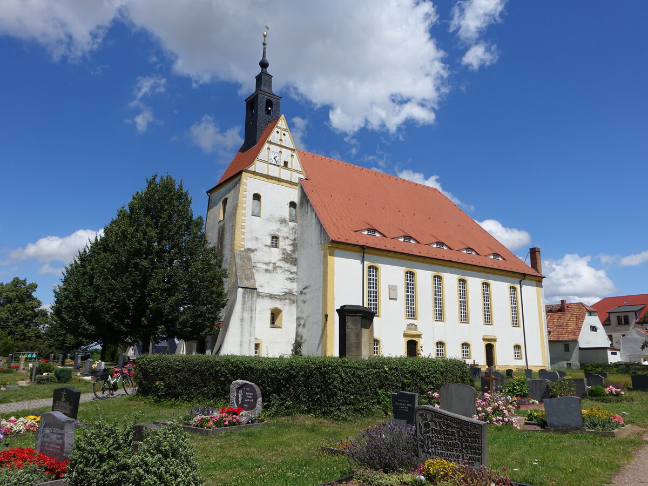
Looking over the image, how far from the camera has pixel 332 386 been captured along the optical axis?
42.7ft

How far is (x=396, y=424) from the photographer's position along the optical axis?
8.14 meters

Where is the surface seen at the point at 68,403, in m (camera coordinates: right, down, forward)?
(-5.69, 3.57, 10.35)

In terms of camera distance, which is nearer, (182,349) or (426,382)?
(426,382)

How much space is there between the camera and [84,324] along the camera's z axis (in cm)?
2433

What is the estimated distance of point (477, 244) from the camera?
118ft

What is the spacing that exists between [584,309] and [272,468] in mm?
46580

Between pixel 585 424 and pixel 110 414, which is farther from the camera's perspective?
pixel 110 414

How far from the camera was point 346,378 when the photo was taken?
42.9 feet

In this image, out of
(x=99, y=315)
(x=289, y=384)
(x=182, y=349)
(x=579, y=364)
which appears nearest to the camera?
(x=289, y=384)

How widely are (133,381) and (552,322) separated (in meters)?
42.9

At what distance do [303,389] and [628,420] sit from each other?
29.1 feet

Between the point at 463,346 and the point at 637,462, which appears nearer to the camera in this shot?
the point at 637,462

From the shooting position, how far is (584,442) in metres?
9.97

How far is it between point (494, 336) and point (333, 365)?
22903 millimetres

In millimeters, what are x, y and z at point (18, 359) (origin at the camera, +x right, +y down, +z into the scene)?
(-24441, 9297, 37188)

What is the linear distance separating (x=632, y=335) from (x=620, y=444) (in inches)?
2079

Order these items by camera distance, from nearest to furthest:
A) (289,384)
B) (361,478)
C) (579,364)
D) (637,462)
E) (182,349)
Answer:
(361,478), (637,462), (289,384), (182,349), (579,364)

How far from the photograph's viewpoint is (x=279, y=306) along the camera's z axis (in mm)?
27703

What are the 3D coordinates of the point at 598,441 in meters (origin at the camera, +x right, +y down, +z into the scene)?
(5.94, 4.29, 10.06)

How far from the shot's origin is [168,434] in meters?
5.97

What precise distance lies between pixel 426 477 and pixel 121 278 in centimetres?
1954

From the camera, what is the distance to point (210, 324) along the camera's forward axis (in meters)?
24.7
